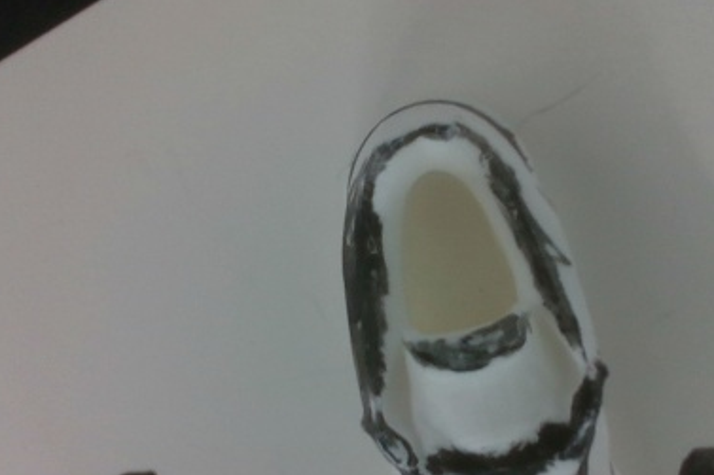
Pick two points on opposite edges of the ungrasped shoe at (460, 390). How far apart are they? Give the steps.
Physical span ≈ 4.5 cm
Endpoints: (363, 414), (598, 358)
Span in pixels = √((598 - 363)² + (414 - 358)²) = 242 px
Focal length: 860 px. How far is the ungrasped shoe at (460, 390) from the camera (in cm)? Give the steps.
Distance = focal length × physical span / span in pixels = 860 × 4.5 / 242 = 16.0 cm
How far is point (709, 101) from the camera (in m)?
0.21
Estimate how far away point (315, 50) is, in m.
0.21
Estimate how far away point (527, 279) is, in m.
0.15
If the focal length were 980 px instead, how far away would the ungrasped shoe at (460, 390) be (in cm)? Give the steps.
Distance = focal length × physical span / span in pixels = 980 × 4.5 / 242 = 18.2 cm
